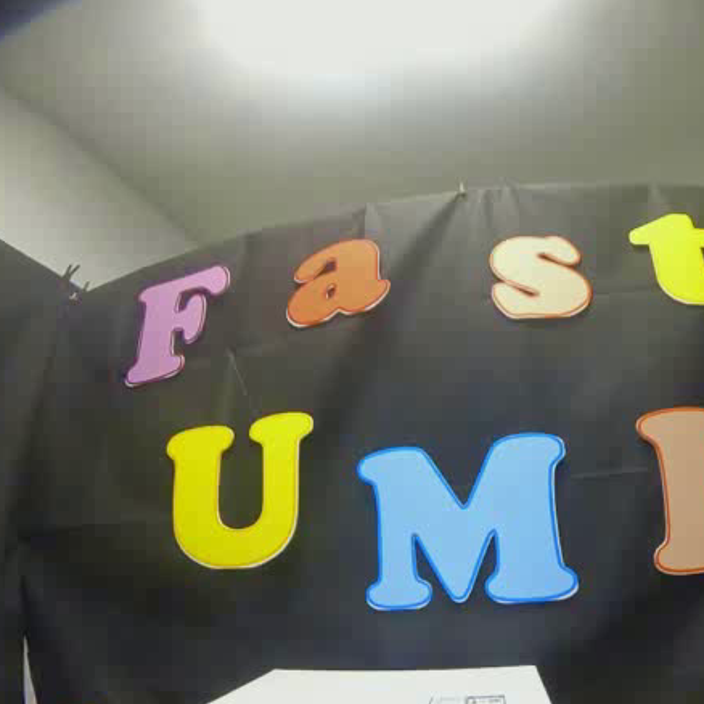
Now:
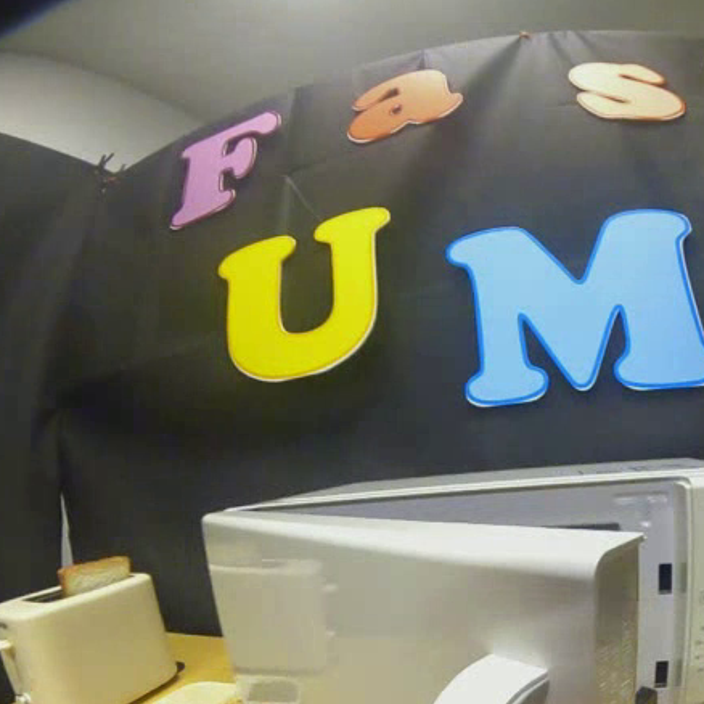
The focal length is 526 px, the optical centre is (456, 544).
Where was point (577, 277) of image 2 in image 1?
[463, 501]
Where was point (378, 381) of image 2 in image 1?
[297, 576]
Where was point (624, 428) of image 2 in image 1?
[491, 633]
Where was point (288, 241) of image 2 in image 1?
[227, 433]
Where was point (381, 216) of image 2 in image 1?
[306, 423]
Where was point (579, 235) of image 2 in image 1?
[470, 456]
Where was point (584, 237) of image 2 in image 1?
[473, 460]
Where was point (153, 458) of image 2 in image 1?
[109, 609]
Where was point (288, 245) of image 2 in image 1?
[227, 437]
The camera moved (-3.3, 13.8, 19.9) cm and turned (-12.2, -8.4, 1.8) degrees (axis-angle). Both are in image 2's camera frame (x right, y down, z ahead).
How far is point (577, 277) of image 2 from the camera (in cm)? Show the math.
In image 1: (463, 501)
Lens distortion: too large to triangulate
Estimated depth ≈ 58.3 cm
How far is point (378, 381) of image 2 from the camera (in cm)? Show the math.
In image 1: (297, 576)
Lens distortion: too large to triangulate
Estimated depth ≈ 68.0 cm
